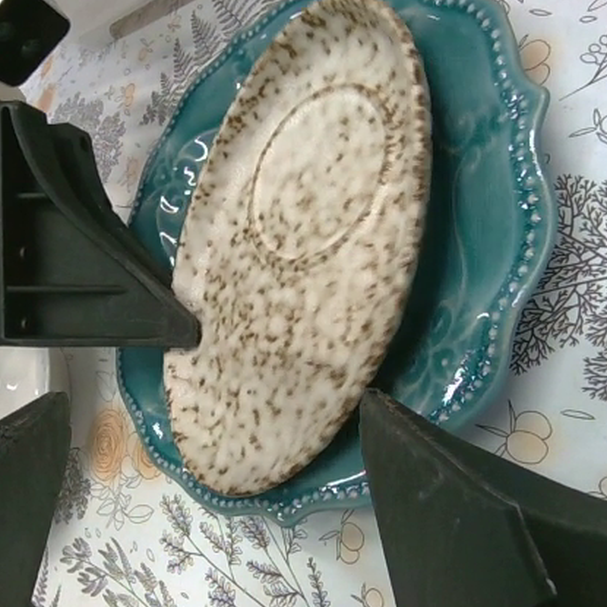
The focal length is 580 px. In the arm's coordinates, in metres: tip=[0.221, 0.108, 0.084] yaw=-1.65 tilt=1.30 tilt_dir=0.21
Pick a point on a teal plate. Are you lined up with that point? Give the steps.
Teal plate: at (490, 209)
Spot straight below the gripper: (318, 420)
Error right in the picture ≈ 0.057 m
Error up in the picture ≈ 0.053 m
Picture right, in the arm's axes = (cos(yaw), sin(yaw)) = (cos(-1.65), sin(-1.65)) = (-0.079, -0.997)
Picture up, in the arm's axes = (-sin(yaw), cos(yaw)) = (0.997, -0.079)
Move = error right × picture right + error up × picture up = 0.057 × (-0.079, -0.997) + 0.053 × (0.997, -0.079) = (0.048, -0.061) m
Goal = tip + move = (0.221, 0.108) + (0.048, -0.061) = (0.269, 0.047) m
Length of the move = √(0.048² + (-0.061)²) = 0.078 m
Lined up (within 0.02 m)? 0.078 ≥ 0.02, so no
